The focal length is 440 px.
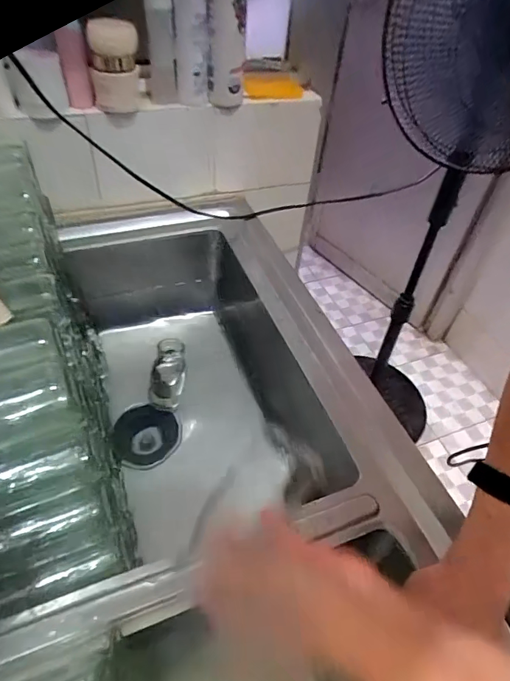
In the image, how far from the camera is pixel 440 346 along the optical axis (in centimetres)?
167.0

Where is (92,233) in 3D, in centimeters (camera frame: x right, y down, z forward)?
(-28.0, -18.5, 75.5)

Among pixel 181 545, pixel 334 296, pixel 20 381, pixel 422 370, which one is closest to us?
pixel 20 381

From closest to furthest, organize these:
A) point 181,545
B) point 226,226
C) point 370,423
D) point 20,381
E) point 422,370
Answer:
1. point 20,381
2. point 370,423
3. point 181,545
4. point 226,226
5. point 422,370

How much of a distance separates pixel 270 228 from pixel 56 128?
0.406 m

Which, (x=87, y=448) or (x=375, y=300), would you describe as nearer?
(x=87, y=448)

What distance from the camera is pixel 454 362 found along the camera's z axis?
161.9 cm

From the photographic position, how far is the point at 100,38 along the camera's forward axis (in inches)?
25.85

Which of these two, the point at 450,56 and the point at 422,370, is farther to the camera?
the point at 422,370

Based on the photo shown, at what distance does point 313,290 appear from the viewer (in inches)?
74.93

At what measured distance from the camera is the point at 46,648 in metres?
0.352

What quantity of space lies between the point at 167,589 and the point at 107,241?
1.856 ft

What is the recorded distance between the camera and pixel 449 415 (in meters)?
1.461

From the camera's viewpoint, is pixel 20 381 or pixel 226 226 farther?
pixel 226 226

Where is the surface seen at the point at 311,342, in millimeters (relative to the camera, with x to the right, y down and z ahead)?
(77, 3, 598)

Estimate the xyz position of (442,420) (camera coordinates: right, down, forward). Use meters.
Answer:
(0.624, 0.266, 1.451)

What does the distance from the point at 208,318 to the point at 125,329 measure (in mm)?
154

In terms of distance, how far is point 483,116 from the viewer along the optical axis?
2.512 feet

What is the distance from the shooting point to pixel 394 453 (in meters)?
0.512

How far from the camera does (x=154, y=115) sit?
2.332ft

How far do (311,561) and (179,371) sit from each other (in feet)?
1.514

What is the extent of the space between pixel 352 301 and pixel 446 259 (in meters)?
0.478

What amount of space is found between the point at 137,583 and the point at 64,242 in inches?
21.69
